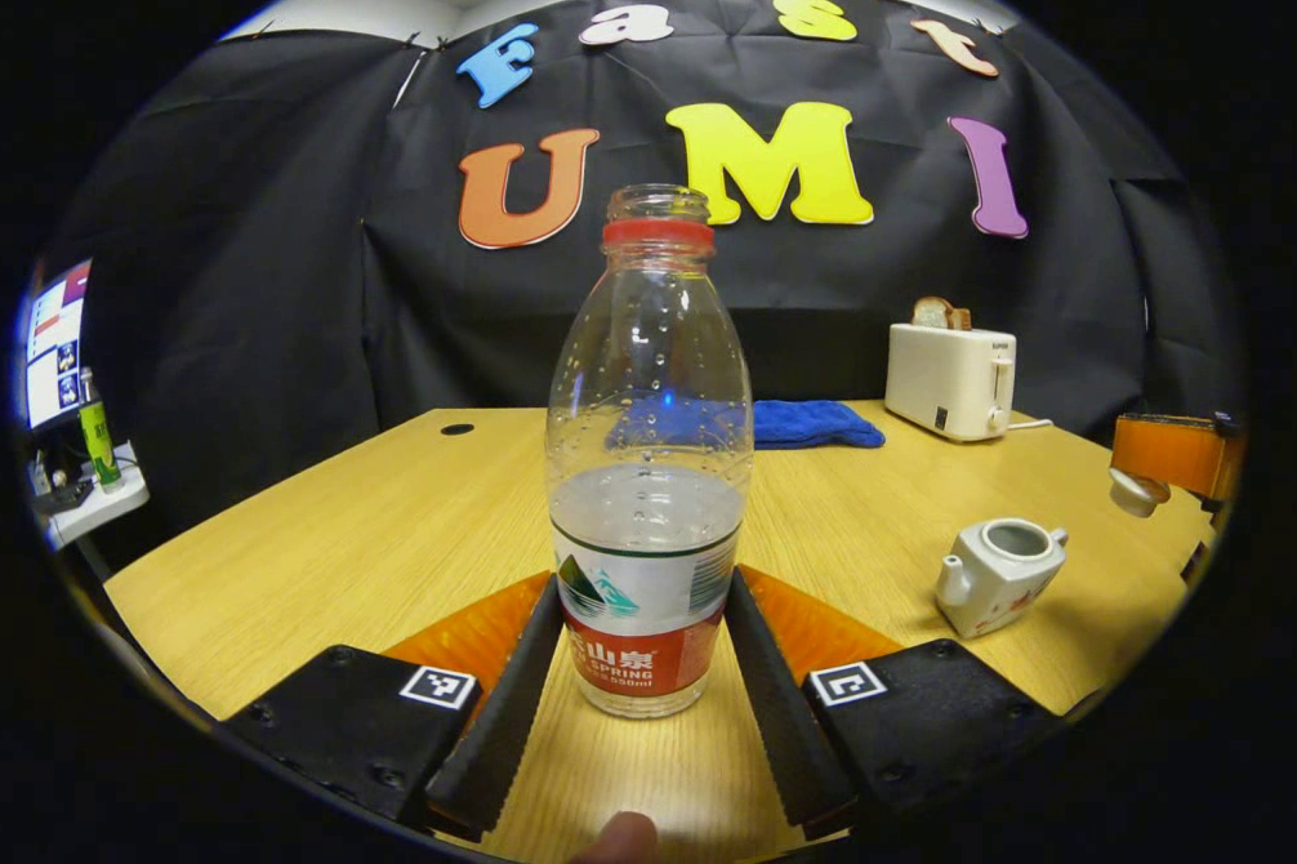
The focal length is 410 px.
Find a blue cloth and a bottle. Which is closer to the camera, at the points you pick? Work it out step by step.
Blue cloth: pixel (803, 423), depth: about 45.9 cm
Bottle: pixel (649, 430), depth: about 9.5 cm
Comparison: 9.5 < 45.9
Closer: bottle
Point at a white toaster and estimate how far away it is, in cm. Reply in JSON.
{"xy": [946, 363], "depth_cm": 39.4}
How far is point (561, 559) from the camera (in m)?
0.110
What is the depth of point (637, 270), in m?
0.099
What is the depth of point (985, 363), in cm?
35.1
